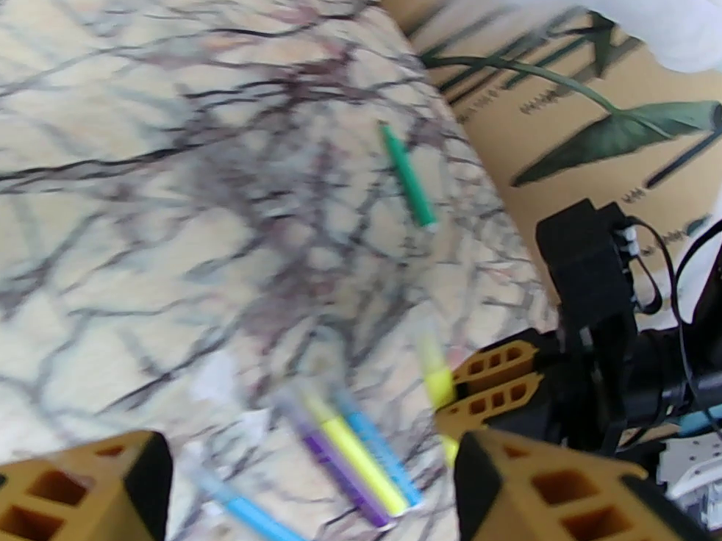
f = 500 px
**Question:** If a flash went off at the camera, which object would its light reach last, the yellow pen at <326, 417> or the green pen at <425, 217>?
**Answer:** The green pen.

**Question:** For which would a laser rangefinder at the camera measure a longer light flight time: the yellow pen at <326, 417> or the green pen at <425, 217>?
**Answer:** The green pen.

